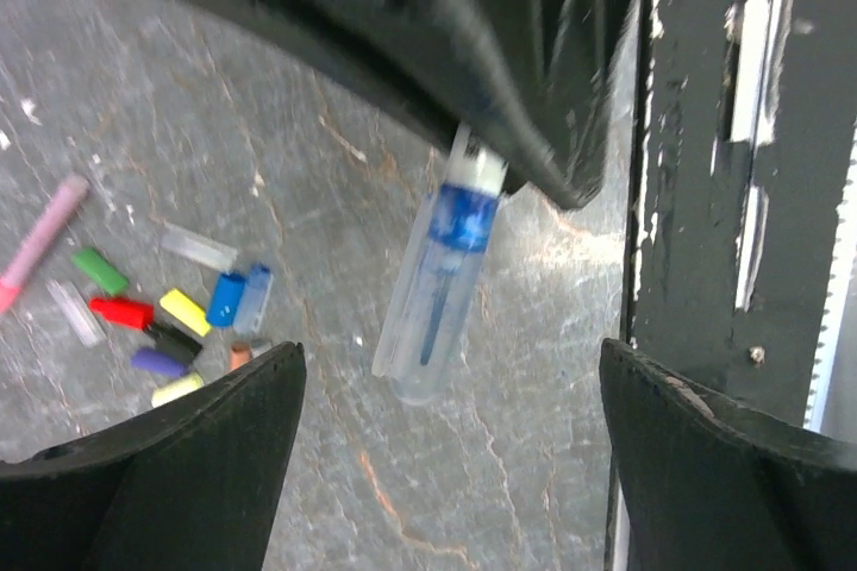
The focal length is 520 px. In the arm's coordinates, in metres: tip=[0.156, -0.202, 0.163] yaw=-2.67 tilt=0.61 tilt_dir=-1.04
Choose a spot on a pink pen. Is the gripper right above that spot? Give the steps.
Pink pen: pixel (72, 190)
Going straight down, the gripper lands at: (463, 245)
Gap right in the image ≈ -0.218 m
Gap up in the image ≈ 0.035 m
Image right, in the arm's axes = (cos(yaw), sin(yaw)) = (cos(-2.67), sin(-2.67)) = (-0.891, -0.454)
Image up, in the arm's axes = (-sin(yaw), cos(yaw)) = (0.454, -0.891)
Move = gap right · image right + gap up · image up = -0.218 · (-0.891, -0.454) + 0.035 · (0.454, -0.891) = (0.210, 0.068) m
New position = tip + move = (0.156, -0.202) + (0.210, 0.068) = (0.366, -0.134) m
Length of the move = √(0.210² + 0.068²) = 0.221 m
Lined up (within 0.02 m)? 0.221 ≥ 0.02, so no
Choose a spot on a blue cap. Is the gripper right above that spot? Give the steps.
Blue cap: pixel (229, 288)
Going straight down, the gripper lands at: (463, 245)
Gap right in the image ≈ -0.134 m
Gap up in the image ≈ -0.021 m
Image right, in the arm's axes = (cos(yaw), sin(yaw)) = (cos(-2.67), sin(-2.67)) = (-0.891, -0.454)
Image up, in the arm's axes = (-sin(yaw), cos(yaw)) = (0.454, -0.891)
Move = gap right · image right + gap up · image up = -0.134 · (-0.891, -0.454) + (-0.021) · (0.454, -0.891) = (0.110, 0.080) m
New position = tip + move = (0.156, -0.202) + (0.110, 0.080) = (0.266, -0.122) m
Length of the move = √(0.110² + 0.080²) = 0.136 m
Lined up (within 0.02 m)? 0.136 ≥ 0.02, so no
